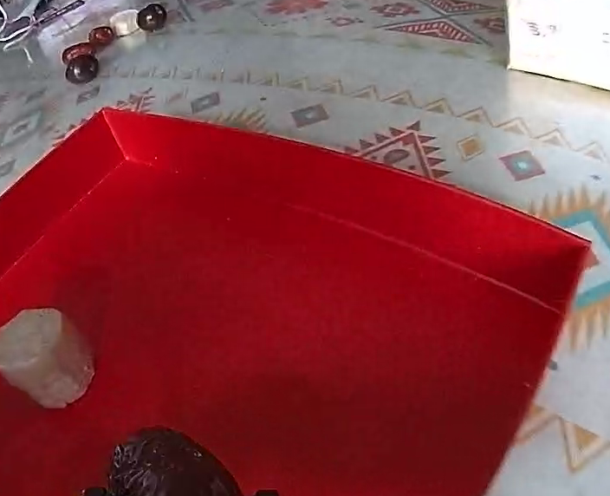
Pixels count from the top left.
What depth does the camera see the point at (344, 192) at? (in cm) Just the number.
20.4
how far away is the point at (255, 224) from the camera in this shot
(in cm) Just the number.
22.4
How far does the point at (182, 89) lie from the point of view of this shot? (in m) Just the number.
0.338
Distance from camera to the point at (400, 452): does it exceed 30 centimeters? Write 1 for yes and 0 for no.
0
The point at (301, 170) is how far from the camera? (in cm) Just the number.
20.9
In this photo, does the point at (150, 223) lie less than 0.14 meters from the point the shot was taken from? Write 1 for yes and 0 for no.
0
